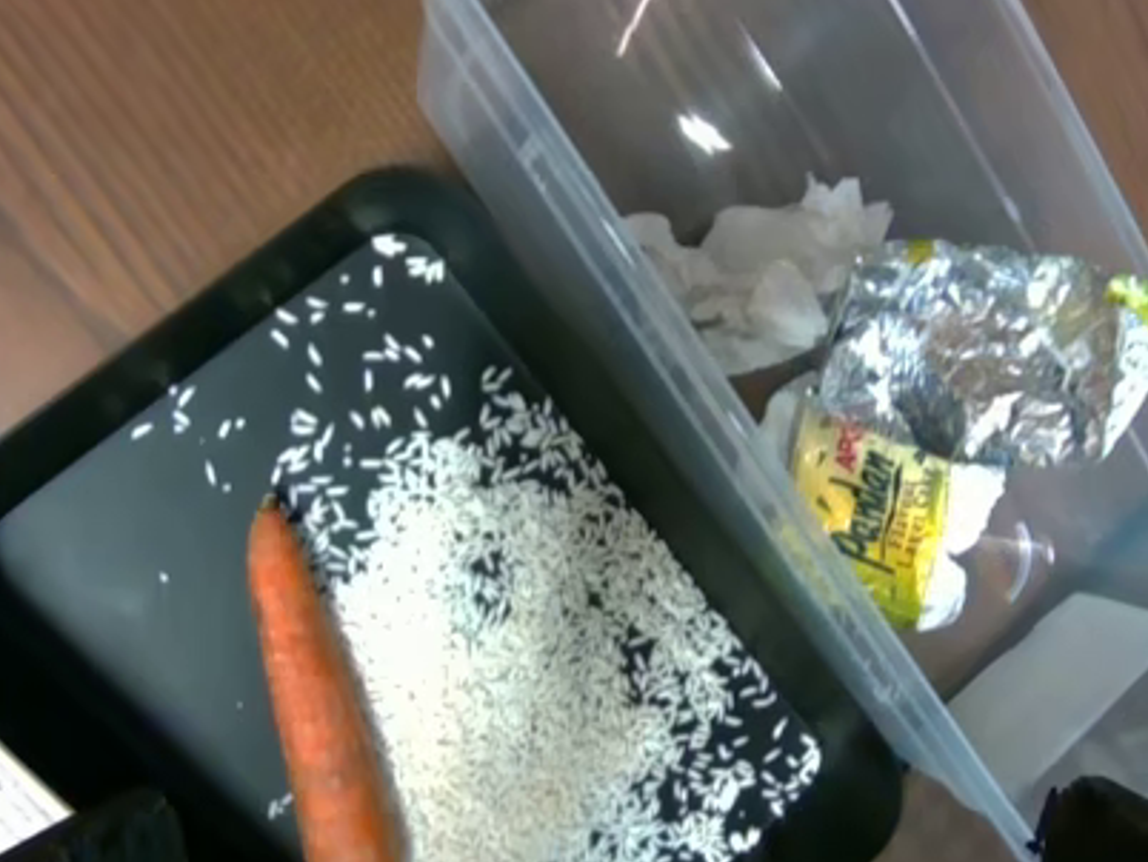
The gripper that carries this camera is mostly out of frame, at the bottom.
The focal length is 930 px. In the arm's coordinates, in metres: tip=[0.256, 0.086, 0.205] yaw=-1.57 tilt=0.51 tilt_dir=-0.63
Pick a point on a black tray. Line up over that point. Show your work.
Black tray: at (107, 706)
Going straight down, the gripper lands at: (392, 577)
Gap right in the picture ≈ -0.083 m
Gap up in the picture ≈ -0.037 m
Picture right, in the arm's axes = (cos(yaw), sin(yaw)) = (cos(-1.57), sin(-1.57)) = (0.001, -1.000)
Picture up, in the arm's axes = (-sin(yaw), cos(yaw)) = (1.000, 0.001)
Move = gap right · picture right + gap up · picture up = -0.083 · (0.001, -1.000) + (-0.037) · (1.000, 0.001) = (-0.037, 0.083) m
New position = tip + move = (0.256, 0.086) + (-0.037, 0.083) = (0.219, 0.169) m
Distance to move = √((-0.037)² + 0.083²) = 0.091 m
Already lined up (within 0.02 m)? 0.091 ≥ 0.02, so no
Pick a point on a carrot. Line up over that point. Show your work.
Carrot: at (329, 754)
Going straight down, the gripper lands at: (392, 577)
Gap right in the picture ≈ -0.020 m
Gap up in the picture ≈ -0.050 m
Picture right, in the arm's axes = (cos(yaw), sin(yaw)) = (cos(-1.57), sin(-1.57)) = (0.001, -1.000)
Picture up, in the arm's axes = (-sin(yaw), cos(yaw)) = (1.000, 0.001)
Move = gap right · picture right + gap up · picture up = -0.020 · (0.001, -1.000) + (-0.050) · (1.000, 0.001) = (-0.050, 0.020) m
New position = tip + move = (0.256, 0.086) + (-0.050, 0.020) = (0.206, 0.106) m
Distance to move = √((-0.050)² + 0.020²) = 0.054 m
Already lined up (within 0.02 m)? 0.054 ≥ 0.02, so no
